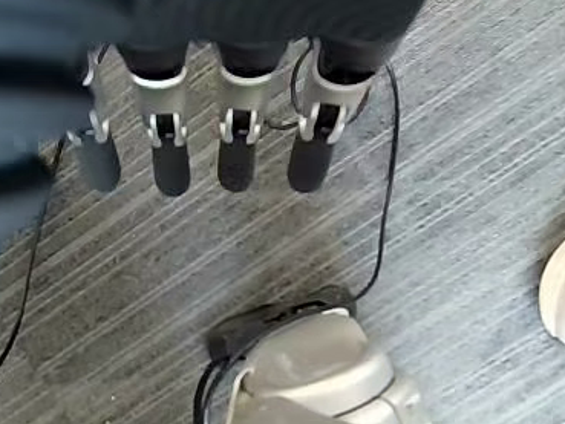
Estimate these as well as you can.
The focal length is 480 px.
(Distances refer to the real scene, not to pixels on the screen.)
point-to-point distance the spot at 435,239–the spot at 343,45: 48.9 centimetres
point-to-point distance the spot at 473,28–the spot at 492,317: 31.1 centimetres
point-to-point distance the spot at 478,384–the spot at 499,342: 5.3 centimetres
